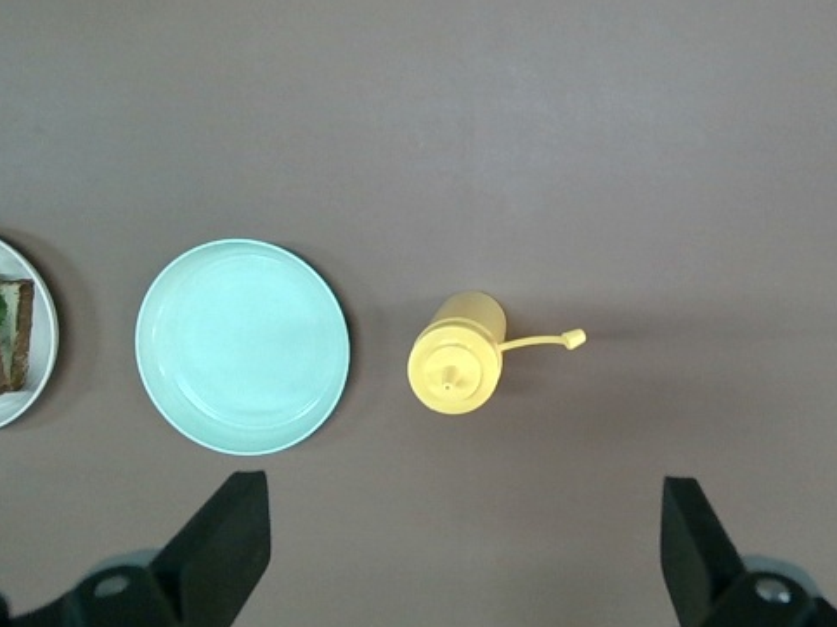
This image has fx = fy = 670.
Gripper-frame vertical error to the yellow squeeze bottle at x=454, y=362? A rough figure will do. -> The up/down offset of the yellow squeeze bottle at x=454, y=362 from the tool axis, in the tool frame, is 2 in down.
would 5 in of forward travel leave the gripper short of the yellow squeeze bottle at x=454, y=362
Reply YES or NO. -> YES
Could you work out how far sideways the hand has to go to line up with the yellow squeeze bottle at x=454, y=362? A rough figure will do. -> For the yellow squeeze bottle at x=454, y=362: 1 in left.
